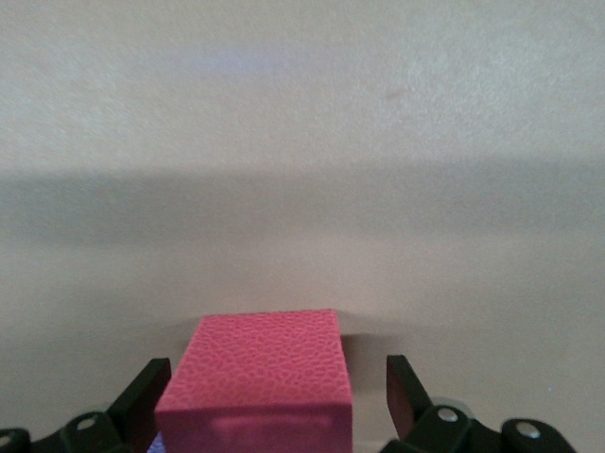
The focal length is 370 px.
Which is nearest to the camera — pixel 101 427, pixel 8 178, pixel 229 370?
pixel 101 427

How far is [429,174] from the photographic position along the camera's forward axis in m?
0.152

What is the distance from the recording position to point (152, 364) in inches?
5.47

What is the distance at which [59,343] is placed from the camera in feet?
0.540

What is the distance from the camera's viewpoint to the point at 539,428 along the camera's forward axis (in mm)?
94

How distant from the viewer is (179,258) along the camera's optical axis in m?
0.157

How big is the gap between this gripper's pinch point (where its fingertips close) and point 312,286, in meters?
0.037

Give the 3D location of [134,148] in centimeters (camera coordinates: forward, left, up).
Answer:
(14.7, 6.9, 3.2)

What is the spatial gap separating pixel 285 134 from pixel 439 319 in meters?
0.107

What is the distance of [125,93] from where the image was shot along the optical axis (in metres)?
0.142

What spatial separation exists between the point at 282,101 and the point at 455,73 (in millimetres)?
70

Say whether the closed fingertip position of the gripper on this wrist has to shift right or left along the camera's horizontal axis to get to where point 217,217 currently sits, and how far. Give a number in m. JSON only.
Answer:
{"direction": "left", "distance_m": 0.026}

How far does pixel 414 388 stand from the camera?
0.396 ft

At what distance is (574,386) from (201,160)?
0.671 ft

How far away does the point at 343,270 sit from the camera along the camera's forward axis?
16.0 centimetres

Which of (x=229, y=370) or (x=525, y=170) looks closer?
(x=229, y=370)

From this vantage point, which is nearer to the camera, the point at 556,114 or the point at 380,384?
the point at 556,114

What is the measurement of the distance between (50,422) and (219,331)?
0.338 feet

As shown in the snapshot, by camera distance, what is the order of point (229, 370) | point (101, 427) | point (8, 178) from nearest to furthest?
point (101, 427), point (229, 370), point (8, 178)

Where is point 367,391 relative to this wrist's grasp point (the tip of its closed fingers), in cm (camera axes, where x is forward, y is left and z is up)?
(1.0, -4.1, -1.8)

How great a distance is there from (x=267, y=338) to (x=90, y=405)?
0.100 meters

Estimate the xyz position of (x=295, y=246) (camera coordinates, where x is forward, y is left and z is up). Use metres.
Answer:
(0.157, 0.004, -0.008)

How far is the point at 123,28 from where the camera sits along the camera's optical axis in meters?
0.137

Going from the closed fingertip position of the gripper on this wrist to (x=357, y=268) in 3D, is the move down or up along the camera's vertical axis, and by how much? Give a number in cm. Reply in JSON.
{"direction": "up", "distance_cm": 4.2}

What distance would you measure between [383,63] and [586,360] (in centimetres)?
16.9

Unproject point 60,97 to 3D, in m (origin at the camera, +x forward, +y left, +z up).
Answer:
(0.142, 0.096, 0.051)

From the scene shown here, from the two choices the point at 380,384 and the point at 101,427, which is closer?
the point at 101,427
